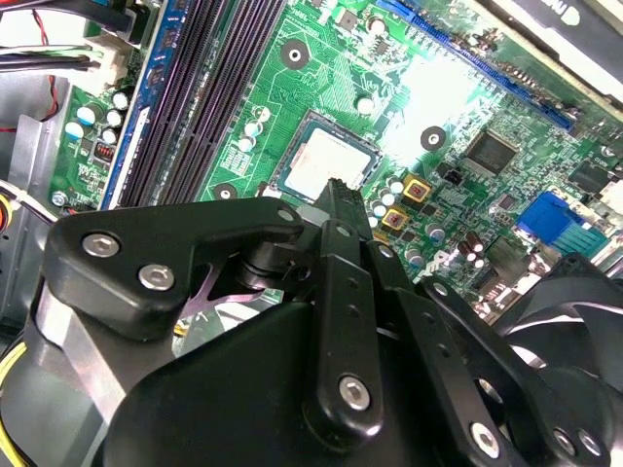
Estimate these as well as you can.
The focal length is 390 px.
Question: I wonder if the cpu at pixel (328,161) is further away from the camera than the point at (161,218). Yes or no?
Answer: Yes

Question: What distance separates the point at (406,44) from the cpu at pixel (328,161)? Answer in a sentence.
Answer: That's roughly 6.0 cm.

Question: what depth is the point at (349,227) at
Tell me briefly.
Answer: About 12.5 cm from the camera.

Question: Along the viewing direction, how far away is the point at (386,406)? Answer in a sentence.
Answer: It's about 7.3 cm away.

